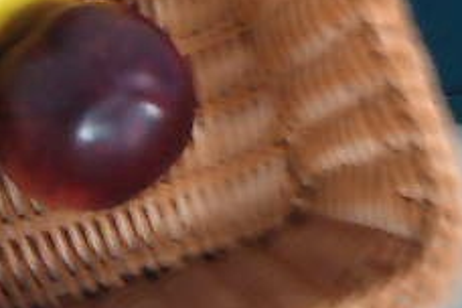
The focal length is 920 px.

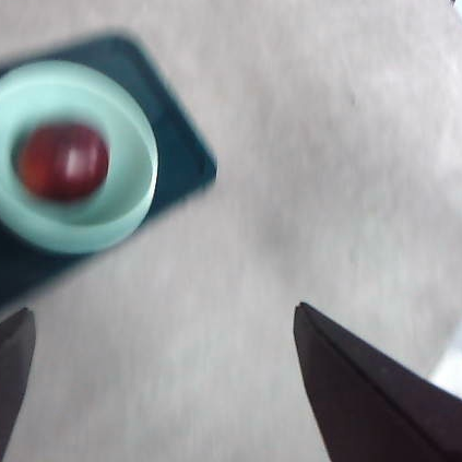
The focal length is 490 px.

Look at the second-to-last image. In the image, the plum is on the left.
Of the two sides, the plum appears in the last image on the left.
